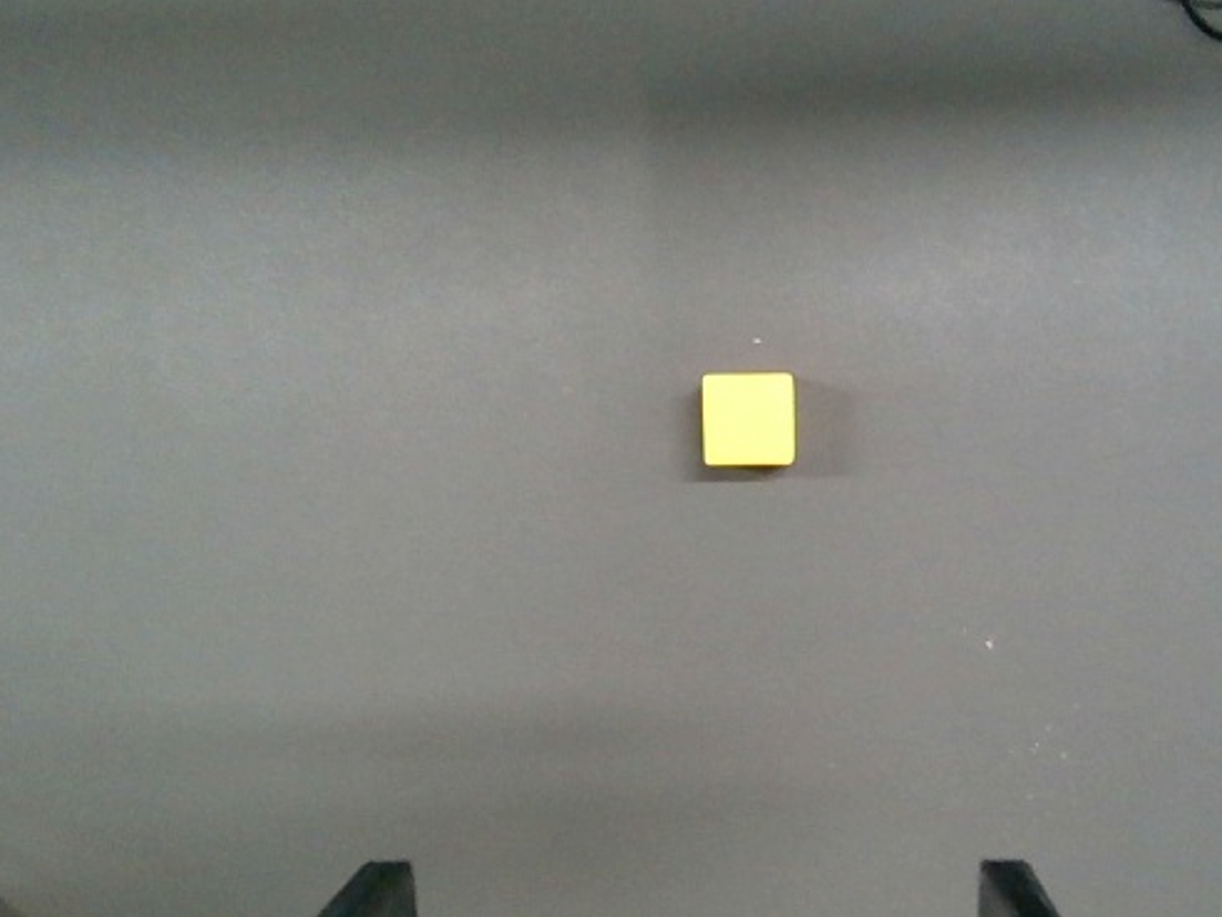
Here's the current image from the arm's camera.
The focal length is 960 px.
[request] What width must the gripper clear to close on the yellow cube at (748, 408)?
[reply] 5 centimetres
[request] Can you tell how far the yellow cube at (748, 408) is from the camera?
[reply] 54 centimetres
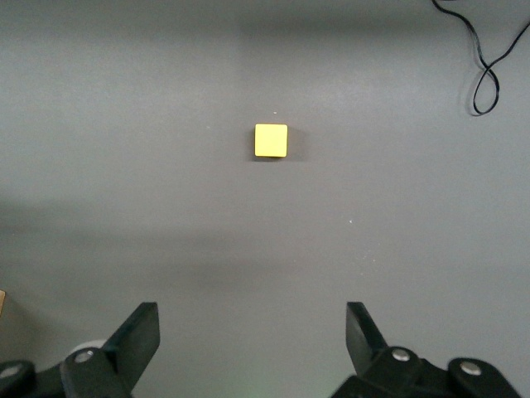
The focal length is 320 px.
[request] Can you tell how far the yellow cube at (271, 136) is from the camera?
[reply] 51 centimetres
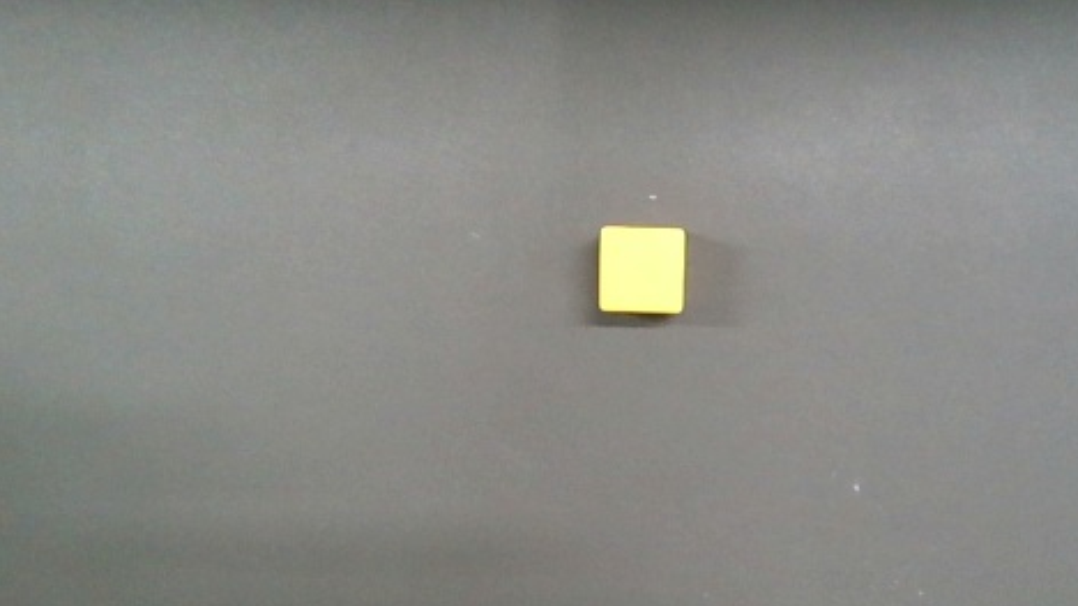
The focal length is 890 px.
[request] Can you tell how far the yellow cube at (641, 259) is from the camera?
[reply] 53 centimetres
